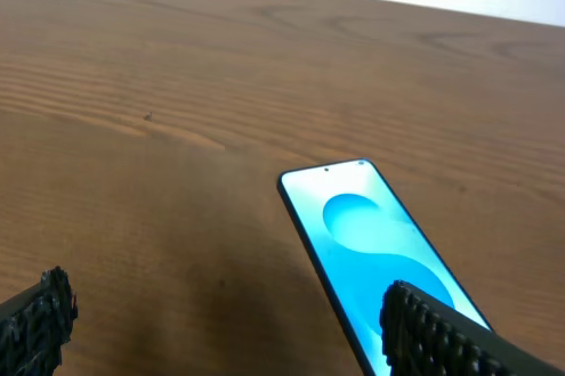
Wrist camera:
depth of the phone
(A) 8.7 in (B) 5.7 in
A
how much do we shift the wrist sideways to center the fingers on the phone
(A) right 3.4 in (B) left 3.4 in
A
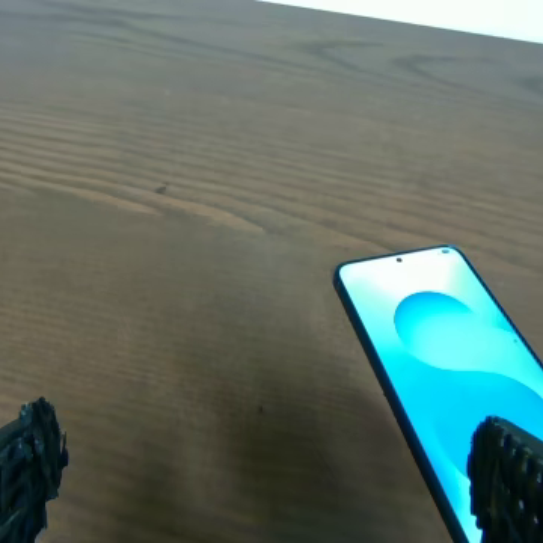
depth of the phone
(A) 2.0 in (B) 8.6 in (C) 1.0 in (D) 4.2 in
B
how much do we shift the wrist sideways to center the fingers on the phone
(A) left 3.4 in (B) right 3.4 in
B
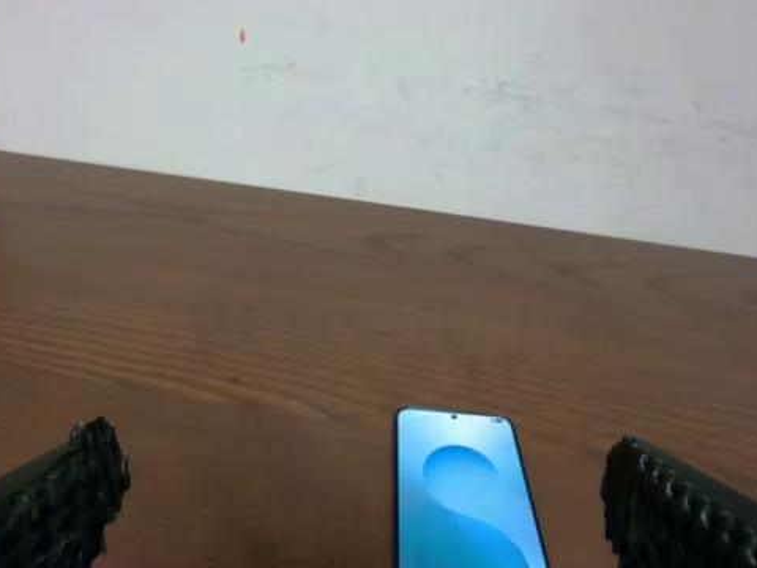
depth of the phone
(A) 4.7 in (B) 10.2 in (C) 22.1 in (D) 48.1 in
B
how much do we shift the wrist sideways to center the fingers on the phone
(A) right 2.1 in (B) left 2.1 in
A
